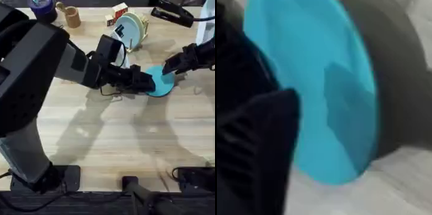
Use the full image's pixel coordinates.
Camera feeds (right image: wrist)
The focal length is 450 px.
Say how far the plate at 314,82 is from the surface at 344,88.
2.4 centimeters.
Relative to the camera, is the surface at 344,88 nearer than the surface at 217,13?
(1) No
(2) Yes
(2)
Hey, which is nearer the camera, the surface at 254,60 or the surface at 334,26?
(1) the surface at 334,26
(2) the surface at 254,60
(1)
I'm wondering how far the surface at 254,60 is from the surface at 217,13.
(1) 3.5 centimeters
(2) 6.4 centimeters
(1)
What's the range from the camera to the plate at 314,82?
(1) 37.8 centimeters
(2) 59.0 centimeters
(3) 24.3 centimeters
(3)
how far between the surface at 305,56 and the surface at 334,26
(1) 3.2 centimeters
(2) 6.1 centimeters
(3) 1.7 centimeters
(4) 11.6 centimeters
(1)
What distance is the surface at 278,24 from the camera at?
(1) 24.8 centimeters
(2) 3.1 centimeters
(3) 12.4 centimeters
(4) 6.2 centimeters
(1)
